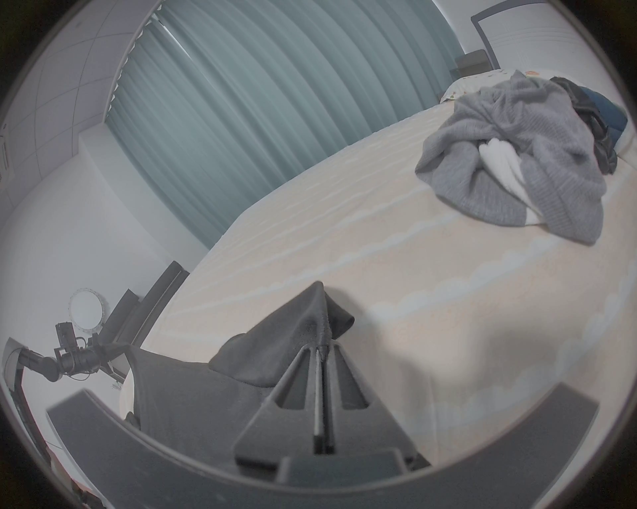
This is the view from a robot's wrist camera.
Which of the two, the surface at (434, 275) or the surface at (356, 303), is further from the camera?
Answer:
the surface at (356, 303)
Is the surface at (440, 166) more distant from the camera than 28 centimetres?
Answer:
no
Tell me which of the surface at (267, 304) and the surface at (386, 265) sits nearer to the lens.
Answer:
the surface at (386, 265)
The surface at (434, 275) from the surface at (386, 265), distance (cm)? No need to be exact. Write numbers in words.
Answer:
four centimetres
